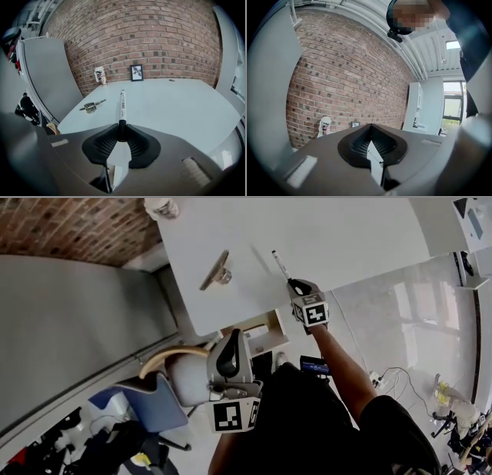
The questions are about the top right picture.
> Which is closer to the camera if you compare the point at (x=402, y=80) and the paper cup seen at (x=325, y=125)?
The paper cup seen at (x=325, y=125).
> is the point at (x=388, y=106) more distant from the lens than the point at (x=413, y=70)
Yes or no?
No.
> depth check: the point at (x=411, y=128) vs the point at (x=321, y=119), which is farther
The point at (x=411, y=128).
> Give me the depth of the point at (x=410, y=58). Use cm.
120.4 centimetres.
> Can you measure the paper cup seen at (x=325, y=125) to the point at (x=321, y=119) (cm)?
7.3 centimetres.
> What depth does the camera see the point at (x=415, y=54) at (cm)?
103.2 centimetres.
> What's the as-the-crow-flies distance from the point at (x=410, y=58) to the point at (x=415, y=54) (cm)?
17.9 centimetres.
